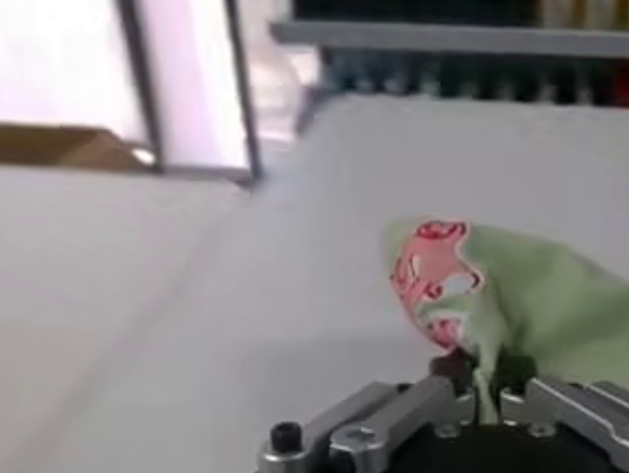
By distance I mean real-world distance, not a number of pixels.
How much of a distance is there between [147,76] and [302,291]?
174.7 cm

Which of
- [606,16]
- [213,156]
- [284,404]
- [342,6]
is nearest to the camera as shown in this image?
[284,404]

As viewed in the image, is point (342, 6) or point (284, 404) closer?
point (284, 404)

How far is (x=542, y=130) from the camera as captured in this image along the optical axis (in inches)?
19.96

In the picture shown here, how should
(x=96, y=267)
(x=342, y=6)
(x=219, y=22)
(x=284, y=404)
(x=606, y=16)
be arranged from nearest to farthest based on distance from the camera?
(x=284, y=404)
(x=96, y=267)
(x=606, y=16)
(x=342, y=6)
(x=219, y=22)

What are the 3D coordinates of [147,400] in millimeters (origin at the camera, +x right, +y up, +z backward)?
(-72, -72, -313)

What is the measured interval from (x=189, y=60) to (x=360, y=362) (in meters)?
1.743

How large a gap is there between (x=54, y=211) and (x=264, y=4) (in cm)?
131.5

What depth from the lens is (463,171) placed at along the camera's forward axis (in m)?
0.464

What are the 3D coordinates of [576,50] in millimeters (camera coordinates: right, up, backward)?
(421, 300, -989)

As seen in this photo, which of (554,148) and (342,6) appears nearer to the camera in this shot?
(554,148)

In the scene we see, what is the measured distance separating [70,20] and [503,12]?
55.68 inches

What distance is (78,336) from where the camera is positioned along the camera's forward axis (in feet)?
1.170

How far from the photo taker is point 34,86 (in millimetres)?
2154

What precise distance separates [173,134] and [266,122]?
40.3 cm

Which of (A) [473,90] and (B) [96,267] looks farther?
(A) [473,90]

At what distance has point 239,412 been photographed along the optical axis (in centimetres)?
29.9

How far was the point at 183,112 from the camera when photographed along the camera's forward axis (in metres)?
2.026

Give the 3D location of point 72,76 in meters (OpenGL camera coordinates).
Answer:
(-0.704, 0.478, -2.094)

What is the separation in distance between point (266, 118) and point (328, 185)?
1.367 meters

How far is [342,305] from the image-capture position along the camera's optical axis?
354 millimetres

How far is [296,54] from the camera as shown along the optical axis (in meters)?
1.671

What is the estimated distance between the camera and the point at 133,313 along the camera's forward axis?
368mm
